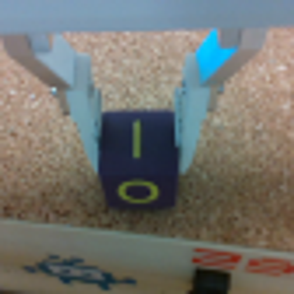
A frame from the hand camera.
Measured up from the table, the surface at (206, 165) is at 0.0 cm.
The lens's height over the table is 17.8 cm.
